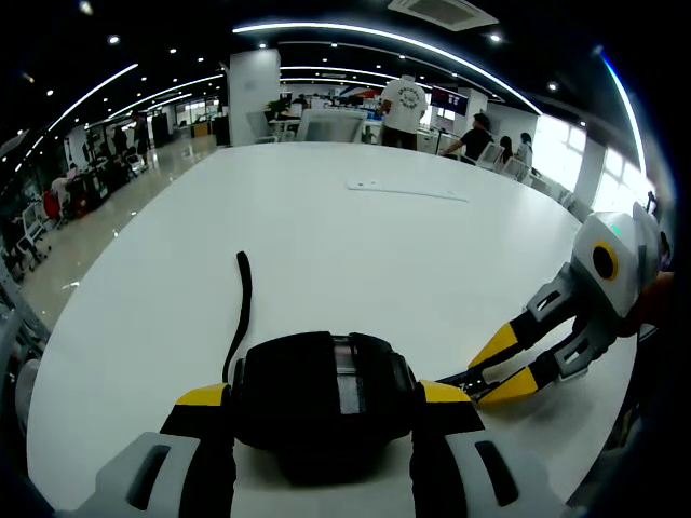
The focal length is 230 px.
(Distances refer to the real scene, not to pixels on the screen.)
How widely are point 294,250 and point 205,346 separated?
5.69 inches

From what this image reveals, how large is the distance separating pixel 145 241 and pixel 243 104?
5139 millimetres

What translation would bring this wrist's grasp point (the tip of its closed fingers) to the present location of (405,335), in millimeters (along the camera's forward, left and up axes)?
(66, -53, 8)

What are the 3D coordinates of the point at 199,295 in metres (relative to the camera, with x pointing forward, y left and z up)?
(0.204, 0.141, -0.021)

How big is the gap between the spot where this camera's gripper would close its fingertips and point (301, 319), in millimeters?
85

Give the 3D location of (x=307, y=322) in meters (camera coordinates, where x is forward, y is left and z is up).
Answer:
(0.189, 0.025, -0.040)

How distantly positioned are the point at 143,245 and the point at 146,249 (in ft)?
0.077

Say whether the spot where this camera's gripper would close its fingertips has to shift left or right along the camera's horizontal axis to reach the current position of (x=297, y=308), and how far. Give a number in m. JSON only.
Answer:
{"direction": "left", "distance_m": 0.039}

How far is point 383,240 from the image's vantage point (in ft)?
0.927

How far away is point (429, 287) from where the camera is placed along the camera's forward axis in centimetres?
22.3

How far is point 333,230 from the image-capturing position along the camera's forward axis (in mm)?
295

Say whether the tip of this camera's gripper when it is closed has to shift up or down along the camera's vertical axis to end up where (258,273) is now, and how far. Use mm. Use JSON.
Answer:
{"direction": "up", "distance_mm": 59}

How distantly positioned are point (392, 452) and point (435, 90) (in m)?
6.462

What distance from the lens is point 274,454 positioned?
10.9cm

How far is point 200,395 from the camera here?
0.257ft

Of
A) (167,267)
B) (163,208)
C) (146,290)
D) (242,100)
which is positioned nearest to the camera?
(146,290)

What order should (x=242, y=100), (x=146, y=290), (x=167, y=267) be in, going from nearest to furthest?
(x=146, y=290) → (x=167, y=267) → (x=242, y=100)

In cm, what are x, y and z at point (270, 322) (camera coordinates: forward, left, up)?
(18.7, 5.7, -4.1)

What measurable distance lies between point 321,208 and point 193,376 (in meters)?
0.281

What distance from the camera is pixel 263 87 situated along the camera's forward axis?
3.597 metres

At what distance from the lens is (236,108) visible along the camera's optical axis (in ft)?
11.691

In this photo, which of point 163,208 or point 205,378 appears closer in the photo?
point 205,378

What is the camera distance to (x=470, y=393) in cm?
13.6

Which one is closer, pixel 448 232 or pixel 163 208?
pixel 448 232

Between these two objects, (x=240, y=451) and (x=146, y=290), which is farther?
(x=146, y=290)

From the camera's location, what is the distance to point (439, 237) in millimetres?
296

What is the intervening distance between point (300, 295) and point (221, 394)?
0.441 ft
